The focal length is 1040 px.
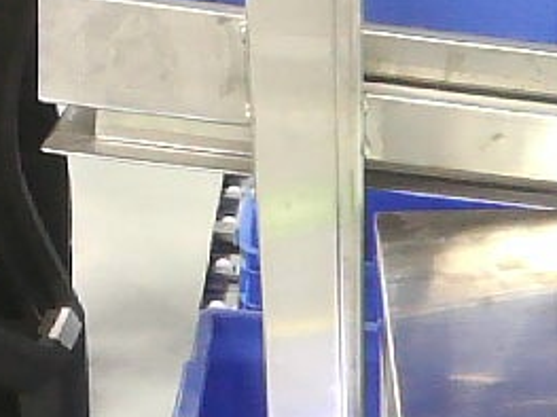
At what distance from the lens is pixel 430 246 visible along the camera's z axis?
0.57 m

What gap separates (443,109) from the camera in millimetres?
609

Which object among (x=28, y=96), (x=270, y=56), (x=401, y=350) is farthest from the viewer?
(x=28, y=96)

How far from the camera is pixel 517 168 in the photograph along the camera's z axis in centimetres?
62.2

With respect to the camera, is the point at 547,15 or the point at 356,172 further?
the point at 547,15

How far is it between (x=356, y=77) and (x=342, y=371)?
0.19 m

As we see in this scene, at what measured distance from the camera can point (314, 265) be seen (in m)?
0.63

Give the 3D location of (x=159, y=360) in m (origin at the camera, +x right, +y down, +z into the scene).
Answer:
(-0.229, 0.294, 2.002)

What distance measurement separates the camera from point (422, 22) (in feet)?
2.36

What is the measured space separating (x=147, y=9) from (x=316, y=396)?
0.26 meters

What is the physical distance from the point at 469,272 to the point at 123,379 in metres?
1.49

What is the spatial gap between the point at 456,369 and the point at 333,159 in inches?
7.34

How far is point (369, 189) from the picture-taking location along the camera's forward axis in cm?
64.2

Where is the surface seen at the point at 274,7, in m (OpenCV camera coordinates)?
(-0.002, -0.108, 0.575)

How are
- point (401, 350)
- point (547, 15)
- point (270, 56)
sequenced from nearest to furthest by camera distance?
point (401, 350), point (270, 56), point (547, 15)

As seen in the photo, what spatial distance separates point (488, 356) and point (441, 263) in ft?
0.32

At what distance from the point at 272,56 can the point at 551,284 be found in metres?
0.20

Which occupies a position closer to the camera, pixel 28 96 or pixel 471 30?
pixel 471 30

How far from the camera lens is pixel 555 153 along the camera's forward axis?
62.0cm

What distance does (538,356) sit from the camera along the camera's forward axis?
46.3 centimetres

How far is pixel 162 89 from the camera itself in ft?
2.11

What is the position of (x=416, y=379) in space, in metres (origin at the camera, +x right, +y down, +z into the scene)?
(0.060, 0.075, 0.450)

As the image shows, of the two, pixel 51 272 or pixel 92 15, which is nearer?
pixel 92 15
